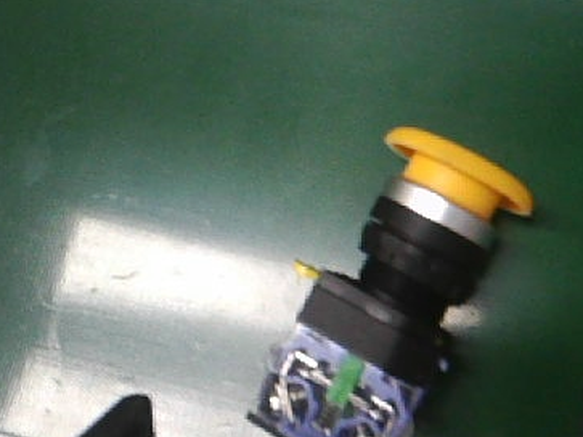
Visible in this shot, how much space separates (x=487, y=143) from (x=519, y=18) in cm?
3.6

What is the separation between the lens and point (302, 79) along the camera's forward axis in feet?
0.74

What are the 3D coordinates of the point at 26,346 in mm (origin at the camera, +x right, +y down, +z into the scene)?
(-74, 36, 229)

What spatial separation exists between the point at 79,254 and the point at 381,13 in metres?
0.11

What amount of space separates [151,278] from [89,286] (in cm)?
1.8

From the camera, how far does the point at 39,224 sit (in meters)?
0.23

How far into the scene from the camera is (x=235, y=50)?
231 mm

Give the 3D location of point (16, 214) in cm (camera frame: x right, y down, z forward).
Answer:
(-7.9, -0.1, 23.7)

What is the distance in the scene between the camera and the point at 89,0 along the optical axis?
0.24 m

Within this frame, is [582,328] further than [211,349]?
No

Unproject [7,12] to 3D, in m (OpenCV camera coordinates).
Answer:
(-0.085, -0.062, 0.250)

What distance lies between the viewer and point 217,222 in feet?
0.73

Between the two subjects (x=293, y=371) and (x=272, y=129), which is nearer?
(x=293, y=371)

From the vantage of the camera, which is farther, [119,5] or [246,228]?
[119,5]

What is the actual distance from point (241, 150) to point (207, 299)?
43 millimetres

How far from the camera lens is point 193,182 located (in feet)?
0.74

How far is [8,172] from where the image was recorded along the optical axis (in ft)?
0.79

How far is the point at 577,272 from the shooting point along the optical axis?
198mm

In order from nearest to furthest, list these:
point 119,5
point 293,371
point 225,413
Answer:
point 293,371
point 225,413
point 119,5

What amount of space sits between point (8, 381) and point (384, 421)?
0.361 feet

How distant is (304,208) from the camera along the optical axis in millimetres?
218

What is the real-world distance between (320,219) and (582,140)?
0.07 metres

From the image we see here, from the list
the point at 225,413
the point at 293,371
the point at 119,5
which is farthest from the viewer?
the point at 119,5
